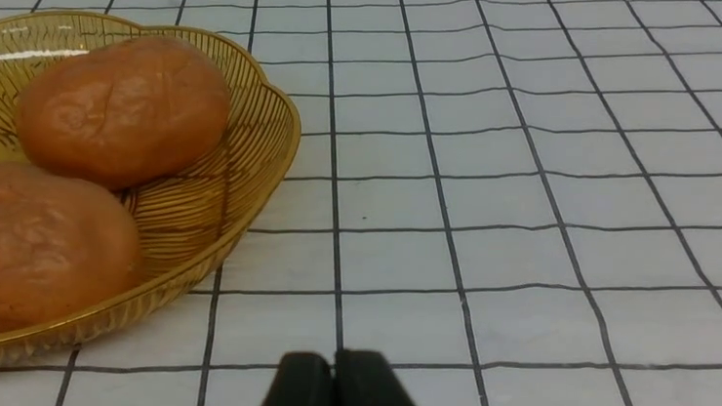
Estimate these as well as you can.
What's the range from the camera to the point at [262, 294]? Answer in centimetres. It's about 35.0 cm away.
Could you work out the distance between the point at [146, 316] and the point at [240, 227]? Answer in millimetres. Approximately 51 mm.
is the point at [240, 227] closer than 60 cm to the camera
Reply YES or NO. YES
